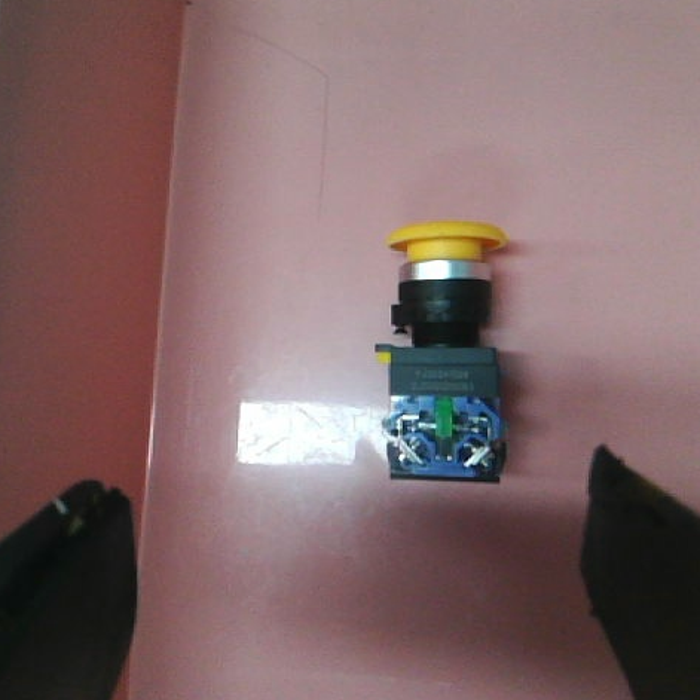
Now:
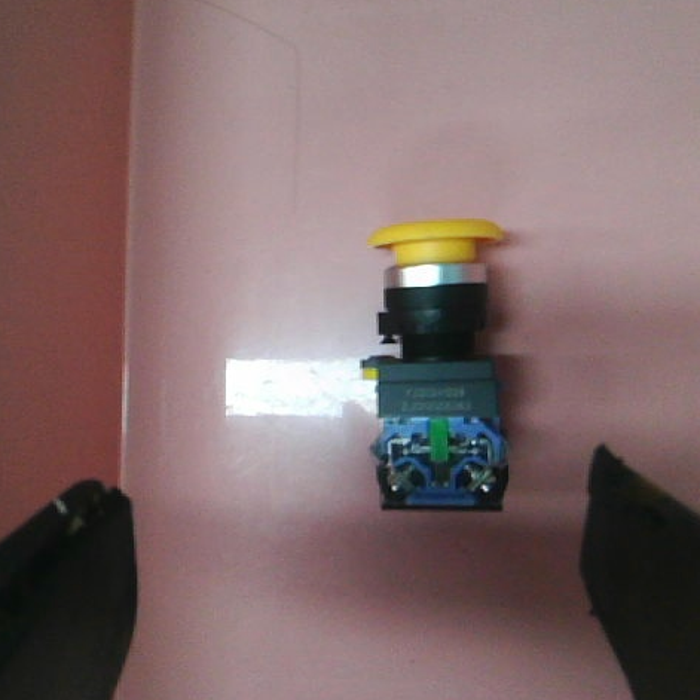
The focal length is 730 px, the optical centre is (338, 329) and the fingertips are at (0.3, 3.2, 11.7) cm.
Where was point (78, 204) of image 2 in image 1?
[125, 212]
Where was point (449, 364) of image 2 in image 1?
[455, 350]
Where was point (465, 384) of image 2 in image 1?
[469, 368]
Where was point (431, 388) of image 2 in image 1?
[438, 371]
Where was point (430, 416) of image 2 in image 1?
[436, 396]
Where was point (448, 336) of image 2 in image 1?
[454, 325]
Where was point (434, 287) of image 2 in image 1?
[444, 280]
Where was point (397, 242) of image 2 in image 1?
[411, 240]
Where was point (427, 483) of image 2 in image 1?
[432, 457]
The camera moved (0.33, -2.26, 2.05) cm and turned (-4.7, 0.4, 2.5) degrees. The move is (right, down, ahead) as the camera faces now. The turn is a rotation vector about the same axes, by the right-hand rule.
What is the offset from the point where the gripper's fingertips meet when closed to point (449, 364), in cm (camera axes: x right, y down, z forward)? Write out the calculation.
Match in image 1: (455, 350)
Lens distortion: small
With the camera's turn undone = (455, 350) rotated by (4.7, -0.4, -2.5) degrees = (449, 285)
Shift in y = 285 - 364 = -79 px
Pixels from centre = 285 - 329 = -44 px
Depth = (focal length × move down - pixels from centre × move ahead) / shift = (730 × (-2.26) - (-44) × 2.05) / (-79) = (-1649.8 - (-90.2)) / (-79) = -1559.6 / (-79) = 19.7 cm
Right of the camera = (x - centre x) × depth / focal length = (449 - 338) × 19.7 / 730 = 3.0 cm
Down from the camera = (y - centre y) × depth / focal length = (364 - 329) × 19.7 / 730 = 0.9 cm
From the fingertips = (right, down, depth) - fingertips = (3.0, 0.9, 19.7) - (0.3, 3.2, 11.7) = (2.7, -2.3, 8.0) cm
Would the fingertips close on that exact spot? no
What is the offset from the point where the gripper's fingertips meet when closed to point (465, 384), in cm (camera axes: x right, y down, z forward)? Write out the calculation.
Match in image 1: (469, 368)
Lens distortion: small
With the camera's turn undone = (469, 368) rotated by (4.7, -0.4, -2.5) degrees = (464, 302)
Shift in y = 302 - 384 = -82 px
Pixels from centre = 302 - 329 = -27 px
Depth = (focal length × move down - pixels from centre × move ahead) / shift = (730 × (-2.26) - (-27) × 2.05) / (-82) = (-1649.8 - (-55.35)) / (-82) = -1594.45 / (-82) = 19.4 cm
Right of the camera = (x - centre x) × depth / focal length = (465 - 338) × 19.4 / 730 = 3.4 cm
Down from the camera = (y - centre y) × depth / focal length = (384 - 329) × 19.4 / 730 = 1.5 cm
From the fingertips = (right, down, depth) - fingertips = (3.4, 1.5, 19.4) - (0.3, 3.2, 11.7) = (3.1, -1.7, 7.7) cm
Would the fingertips close on that exact spot? no
